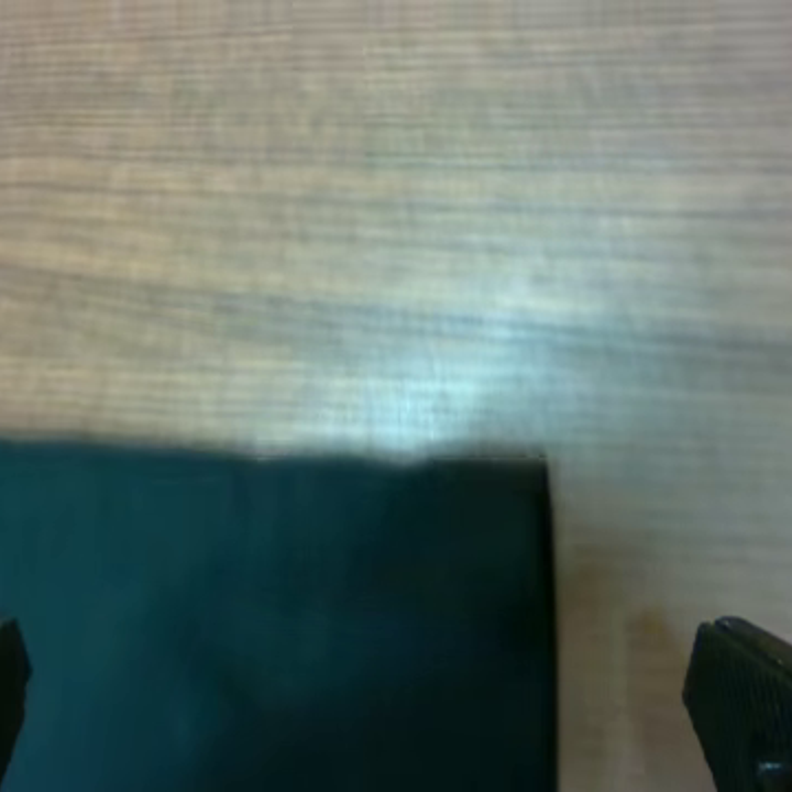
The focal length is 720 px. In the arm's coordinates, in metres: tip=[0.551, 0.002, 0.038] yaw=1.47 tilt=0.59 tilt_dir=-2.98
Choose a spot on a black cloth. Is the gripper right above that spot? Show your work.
Black cloth: at (282, 612)
Spot straight below the gripper: (394, 607)
Offset right in the picture ≈ -0.022 m
Offset up in the picture ≈ -0.001 m
Picture right, in the arm's axes = (cos(yaw), sin(yaw)) = (cos(1.47), sin(1.47)) = (0.101, 0.995)
Picture up, in the arm's axes = (-sin(yaw), cos(yaw)) = (-0.995, 0.101)
Move = offset right × picture right + offset up × picture up = -0.022 × (0.101, 0.995) + (-0.001) × (-0.995, 0.101) = (-0.001, -0.022) m
Target = tip + move = (0.551, 0.002) + (-0.001, -0.022) = (0.550, -0.020) m
Distance to move = √((-0.001)² + (-0.022)²) = 0.022 m
Lined up (within 0.02 m)? 0.022 ≥ 0.02, so no
